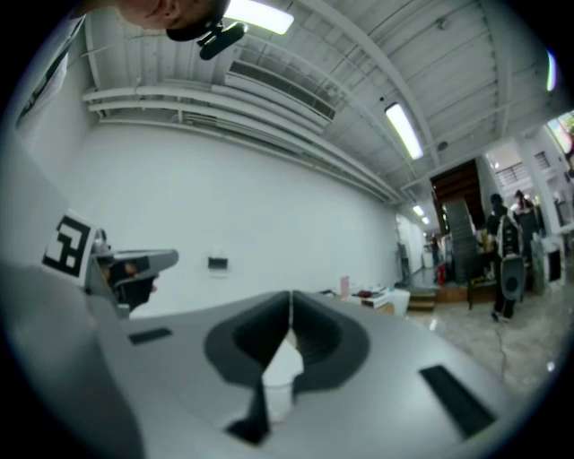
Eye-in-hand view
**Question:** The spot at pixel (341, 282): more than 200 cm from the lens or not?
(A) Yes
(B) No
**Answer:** (B) No

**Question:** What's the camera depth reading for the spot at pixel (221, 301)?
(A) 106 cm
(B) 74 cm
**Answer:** (A) 106 cm

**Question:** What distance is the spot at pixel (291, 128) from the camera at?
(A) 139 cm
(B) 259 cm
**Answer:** (A) 139 cm

